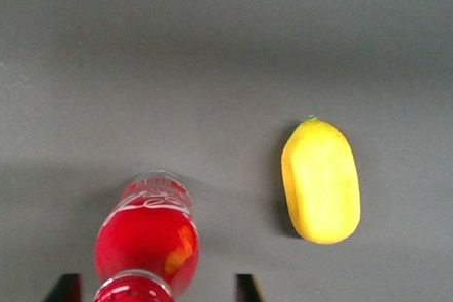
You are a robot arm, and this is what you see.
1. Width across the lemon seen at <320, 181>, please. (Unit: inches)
Something like 1.9 inches.
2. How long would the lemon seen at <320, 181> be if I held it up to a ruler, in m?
It's 0.085 metres long.
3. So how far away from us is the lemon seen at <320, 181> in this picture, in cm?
It's roughly 26.2 centimetres from the lens.
